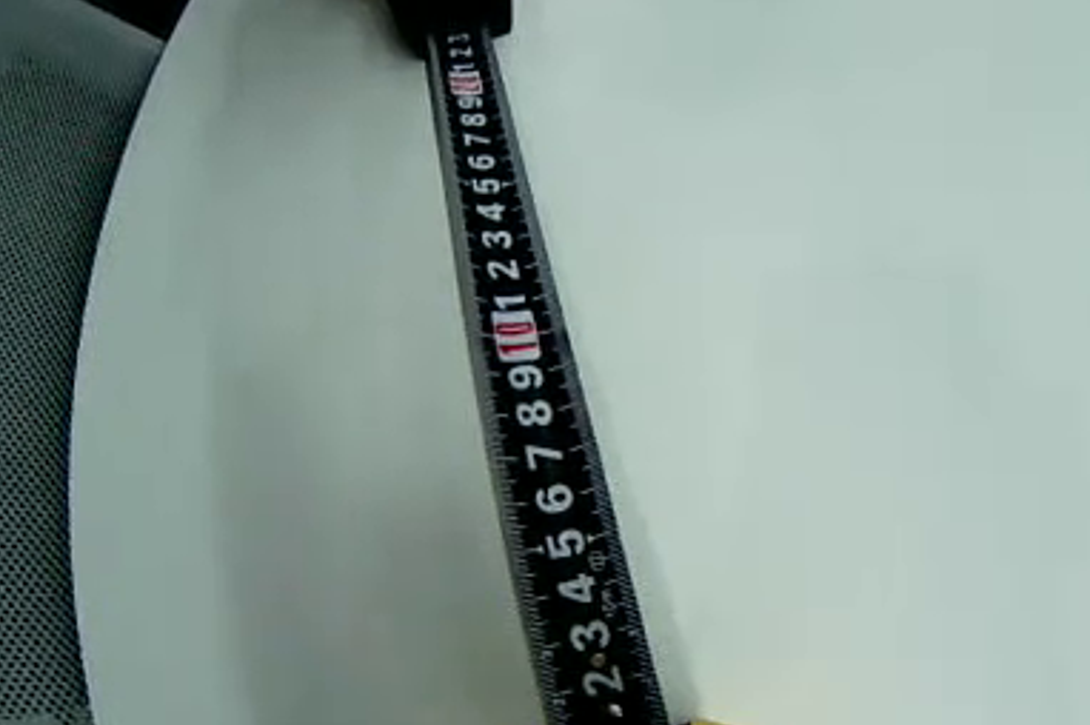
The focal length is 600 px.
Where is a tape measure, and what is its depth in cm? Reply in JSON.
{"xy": [574, 589], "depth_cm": 12.3}
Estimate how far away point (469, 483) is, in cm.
14.2
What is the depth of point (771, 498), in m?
0.14
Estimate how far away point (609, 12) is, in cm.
18.2
